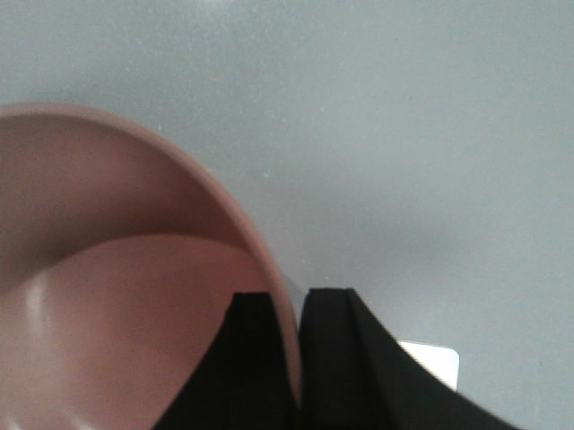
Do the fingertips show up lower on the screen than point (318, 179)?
Yes.
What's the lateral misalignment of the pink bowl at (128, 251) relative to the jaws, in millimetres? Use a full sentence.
Laterally, the pink bowl at (128, 251) lies away from the gripper tips by 58 millimetres to the left.
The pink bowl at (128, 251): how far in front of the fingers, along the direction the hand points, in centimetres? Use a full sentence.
The approach depth from the fingertips to the pink bowl at (128, 251) is about 4.2 centimetres.
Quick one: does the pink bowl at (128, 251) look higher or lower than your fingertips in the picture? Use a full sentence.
In the picture, the pink bowl at (128, 251) appears higher than the fingertips.
